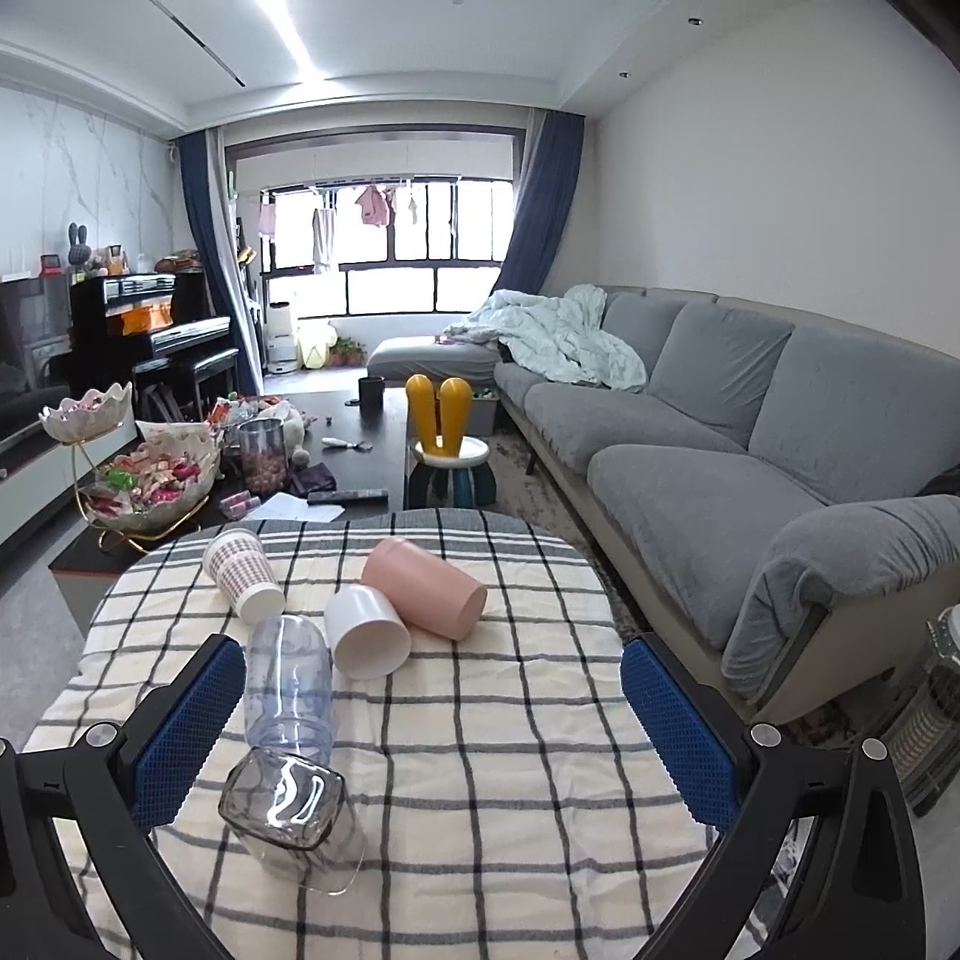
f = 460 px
**If the pink cup located at (432, 594) and the brown-patterned paper cup located at (235, 561) swapped places, would the pink cup located at (432, 594) end up farther right in the picture?**
no

**Sliding the brown-patterned paper cup located at (235, 561) away from the pink cup located at (432, 594)? Push it right or left, as the camera sees it?**
left

